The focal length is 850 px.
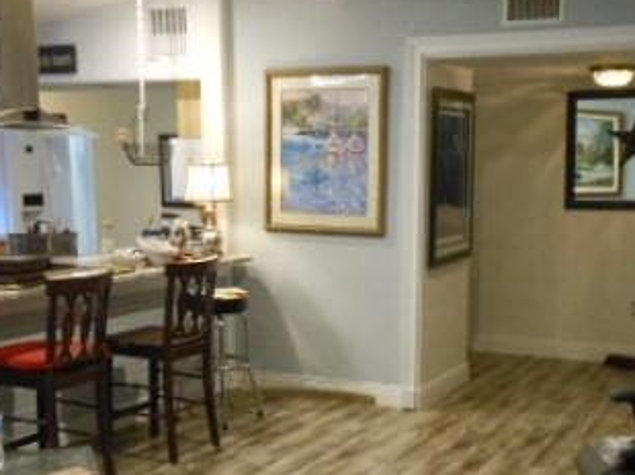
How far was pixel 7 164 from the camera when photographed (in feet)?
19.1

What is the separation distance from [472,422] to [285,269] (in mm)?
1523

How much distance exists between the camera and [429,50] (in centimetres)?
497

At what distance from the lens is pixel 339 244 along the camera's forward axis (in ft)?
17.4

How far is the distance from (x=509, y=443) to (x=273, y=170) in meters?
2.21

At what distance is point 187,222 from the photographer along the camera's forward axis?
561cm

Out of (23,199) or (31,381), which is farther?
(23,199)

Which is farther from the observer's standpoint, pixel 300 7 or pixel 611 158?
pixel 611 158

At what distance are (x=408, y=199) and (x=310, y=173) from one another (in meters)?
0.67

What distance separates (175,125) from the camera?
731 centimetres

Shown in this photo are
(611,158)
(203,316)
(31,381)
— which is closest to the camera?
(31,381)

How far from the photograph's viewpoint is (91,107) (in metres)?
7.96

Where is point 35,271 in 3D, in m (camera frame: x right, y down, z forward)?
(-1.34, 0.16, 4.07)

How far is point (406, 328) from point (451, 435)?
0.75 metres

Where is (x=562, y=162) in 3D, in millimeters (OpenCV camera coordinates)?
(1847, -559, 6419)

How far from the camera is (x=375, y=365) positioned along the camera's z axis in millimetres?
5275

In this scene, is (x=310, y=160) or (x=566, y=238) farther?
(x=566, y=238)

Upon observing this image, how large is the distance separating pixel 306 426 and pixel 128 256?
1416 millimetres

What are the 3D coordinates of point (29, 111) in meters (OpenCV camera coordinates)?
(-1.37, -0.60, 4.12)

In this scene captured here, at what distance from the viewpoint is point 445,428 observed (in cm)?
478

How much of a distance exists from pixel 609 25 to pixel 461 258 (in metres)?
1.76

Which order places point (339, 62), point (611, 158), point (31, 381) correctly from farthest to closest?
point (611, 158) > point (339, 62) > point (31, 381)

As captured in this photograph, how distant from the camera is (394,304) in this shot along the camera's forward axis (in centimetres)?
519
